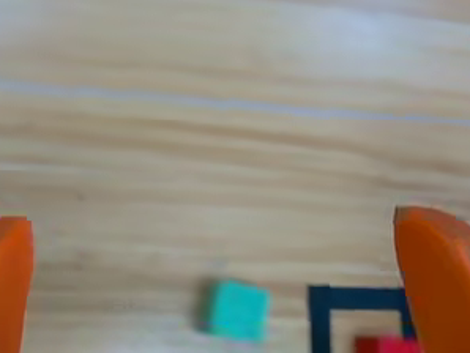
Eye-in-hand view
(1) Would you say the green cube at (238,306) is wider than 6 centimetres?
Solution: No.
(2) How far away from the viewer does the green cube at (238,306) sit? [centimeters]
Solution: Around 45.5 centimetres.
